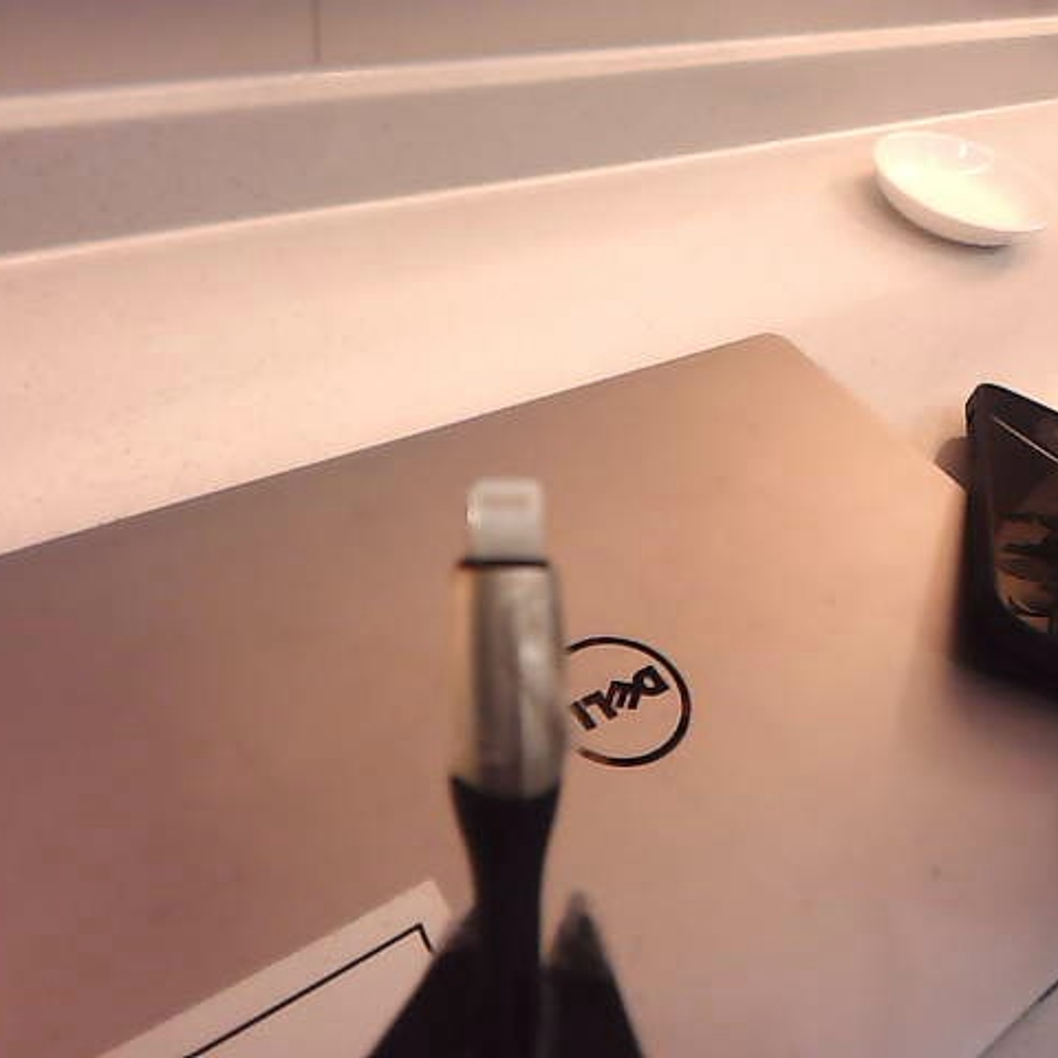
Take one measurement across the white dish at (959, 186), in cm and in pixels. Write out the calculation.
Real span ≈ 9.7 cm
Edges: (874, 169), (1039, 210)
Span in pixels = sqrt((1039 - 874)^2 + (210 - 169)^2) = 170 px
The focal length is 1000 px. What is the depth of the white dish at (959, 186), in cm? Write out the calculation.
Distance from the camera = focal length * real span / span in pixels = 1000 * 9.7 / 170 = 57.1 cm
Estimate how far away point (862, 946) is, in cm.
22.9
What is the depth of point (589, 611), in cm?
28.1
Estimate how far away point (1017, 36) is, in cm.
63.6
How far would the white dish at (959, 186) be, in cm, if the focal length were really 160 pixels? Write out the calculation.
Distance from the camera = focal length * real span / span in pixels = 160 * 9.7 / 170 = 9.1 cm
